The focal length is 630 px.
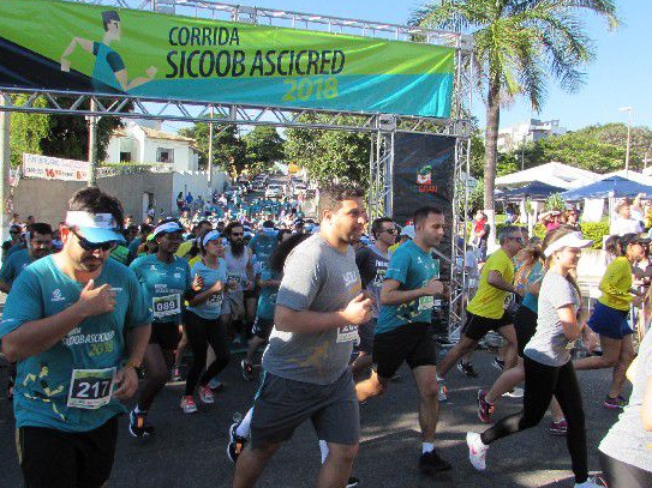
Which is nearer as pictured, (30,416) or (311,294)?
(30,416)

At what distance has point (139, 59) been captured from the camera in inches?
314

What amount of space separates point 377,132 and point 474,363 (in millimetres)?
3691

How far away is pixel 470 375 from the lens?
770cm

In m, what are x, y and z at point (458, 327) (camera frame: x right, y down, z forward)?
(2.17, 1.39, 10.39)

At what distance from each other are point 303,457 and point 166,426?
147 cm

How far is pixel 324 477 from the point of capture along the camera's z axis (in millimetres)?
3279

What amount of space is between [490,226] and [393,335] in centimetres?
1228

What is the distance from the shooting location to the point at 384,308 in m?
5.01

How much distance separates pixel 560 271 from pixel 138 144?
217 ft

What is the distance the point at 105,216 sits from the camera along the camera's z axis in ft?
8.91

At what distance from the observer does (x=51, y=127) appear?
29.1 m

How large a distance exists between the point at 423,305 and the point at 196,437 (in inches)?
90.4

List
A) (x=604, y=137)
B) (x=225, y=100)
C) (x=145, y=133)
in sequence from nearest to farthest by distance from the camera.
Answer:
(x=225, y=100) → (x=145, y=133) → (x=604, y=137)

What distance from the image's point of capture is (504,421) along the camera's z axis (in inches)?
177

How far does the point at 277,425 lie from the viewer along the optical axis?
3.36 meters

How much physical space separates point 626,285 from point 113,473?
16.8 ft

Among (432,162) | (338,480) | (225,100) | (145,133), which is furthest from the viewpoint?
(145,133)

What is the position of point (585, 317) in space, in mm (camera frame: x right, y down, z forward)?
(1842, 521, 4503)

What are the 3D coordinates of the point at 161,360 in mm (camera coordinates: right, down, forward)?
(-1408, 997, 5333)

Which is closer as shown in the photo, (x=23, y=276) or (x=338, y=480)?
(x=23, y=276)

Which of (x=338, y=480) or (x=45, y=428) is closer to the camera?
(x=45, y=428)

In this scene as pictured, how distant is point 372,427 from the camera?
569cm
